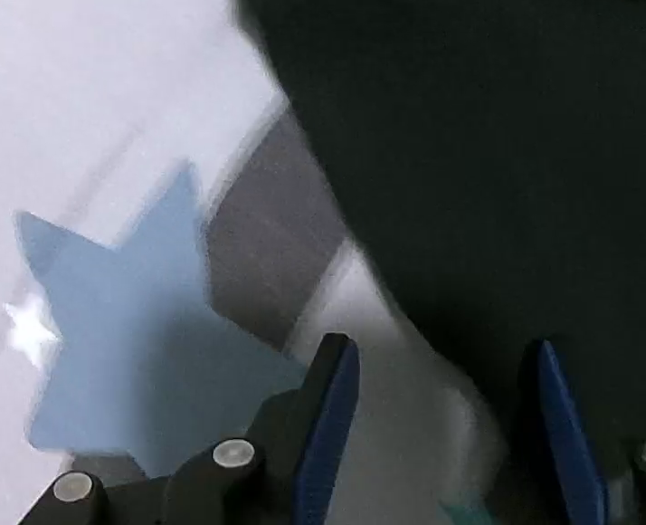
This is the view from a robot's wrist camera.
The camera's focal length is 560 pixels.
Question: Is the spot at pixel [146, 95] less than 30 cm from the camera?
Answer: Yes.

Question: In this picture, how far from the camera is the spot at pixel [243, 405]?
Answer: 12.6 cm or so.

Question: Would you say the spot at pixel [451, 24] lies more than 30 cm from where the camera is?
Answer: No.

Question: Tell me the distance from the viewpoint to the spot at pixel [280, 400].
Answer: It's roughly 9.7 cm from the lens.

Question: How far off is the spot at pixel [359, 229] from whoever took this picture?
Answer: 12.7 cm.

